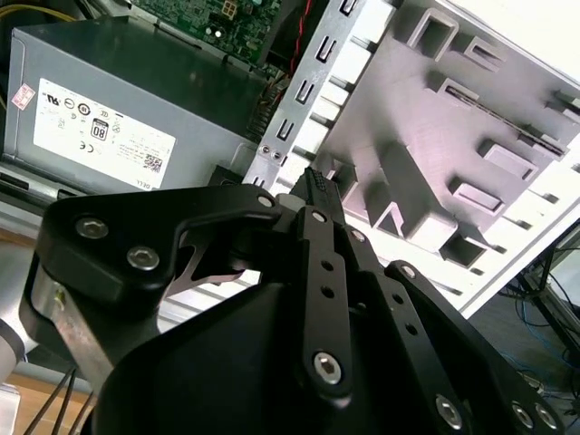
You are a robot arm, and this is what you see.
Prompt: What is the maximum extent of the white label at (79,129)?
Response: 7.8 centimetres

